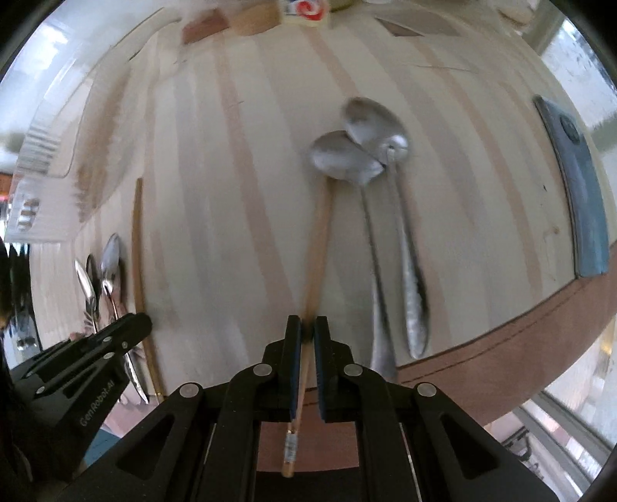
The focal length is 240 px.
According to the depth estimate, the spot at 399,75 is 11.5cm from the camera.
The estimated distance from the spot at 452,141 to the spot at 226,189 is 14.2cm.
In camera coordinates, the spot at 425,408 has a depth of 5.3cm.
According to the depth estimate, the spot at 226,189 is 13.6cm from the camera.
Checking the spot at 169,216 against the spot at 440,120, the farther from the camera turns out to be the spot at 169,216.
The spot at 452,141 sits 11.0cm from the camera.
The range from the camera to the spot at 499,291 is 10.4cm.
